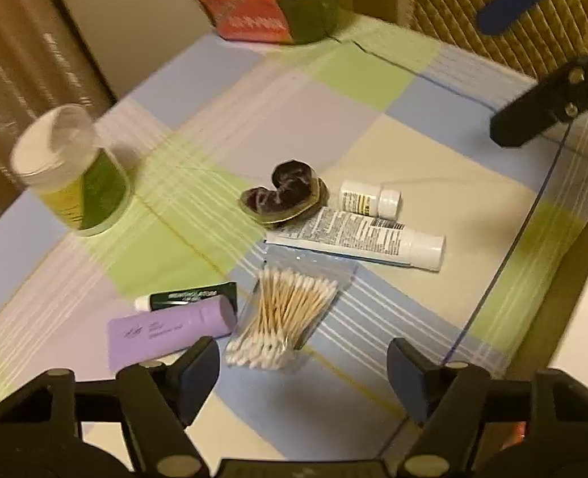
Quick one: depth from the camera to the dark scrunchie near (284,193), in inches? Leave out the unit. 12.2
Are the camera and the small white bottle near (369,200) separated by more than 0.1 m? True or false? true
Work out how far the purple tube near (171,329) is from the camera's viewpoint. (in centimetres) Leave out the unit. 29.3
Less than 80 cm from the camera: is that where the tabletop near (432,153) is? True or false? true
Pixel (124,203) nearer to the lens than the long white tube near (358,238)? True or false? false
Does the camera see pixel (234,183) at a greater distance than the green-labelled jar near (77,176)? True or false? true
